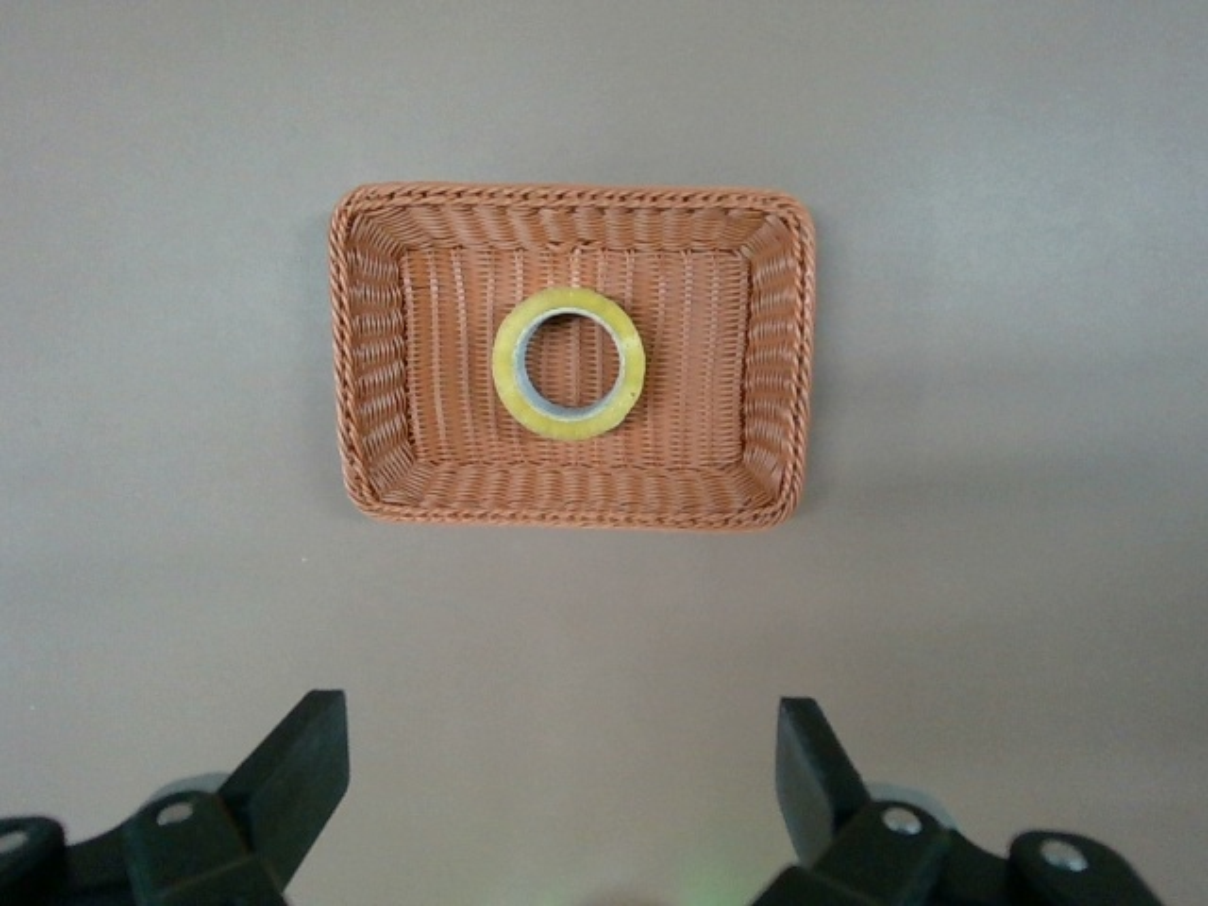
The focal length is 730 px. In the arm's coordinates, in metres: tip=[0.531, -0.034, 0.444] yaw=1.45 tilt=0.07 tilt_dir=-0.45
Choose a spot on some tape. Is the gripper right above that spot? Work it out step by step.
Tape: at (552, 419)
Going straight down, the gripper lands at: (609, 456)
Gap right in the picture: about -0.041 m
Gap up in the picture: about 0.035 m
Picture right, in the arm's axes = (cos(yaw), sin(yaw)) = (cos(1.45), sin(1.45)) = (0.121, 0.993)
Picture up, in the arm's axes = (-sin(yaw), cos(yaw)) = (-0.993, 0.121)
Move = gap right * picture right + gap up * picture up = -0.041 * (0.121, 0.993) + 0.035 * (-0.993, 0.121) = (-0.040, -0.036) m
New position = tip + move = (0.531, -0.034) + (-0.040, -0.036) = (0.491, -0.070) m
Distance to move = sqrt((-0.040)^2 + (-0.036)^2) = 0.054 m
Lined up (within 0.02 m)? 0.054 >= 0.02, so no
